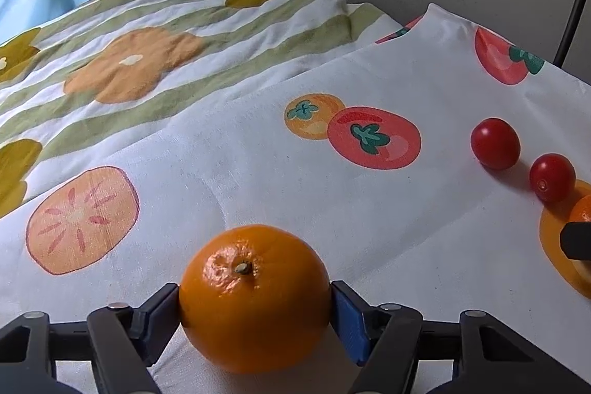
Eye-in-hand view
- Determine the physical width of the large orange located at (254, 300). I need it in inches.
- 2.1 inches
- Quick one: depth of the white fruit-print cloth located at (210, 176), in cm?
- 22.9 centimeters
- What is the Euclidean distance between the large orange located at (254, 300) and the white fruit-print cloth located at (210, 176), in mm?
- 121 millimeters
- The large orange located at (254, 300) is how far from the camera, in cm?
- 12.0 centimeters
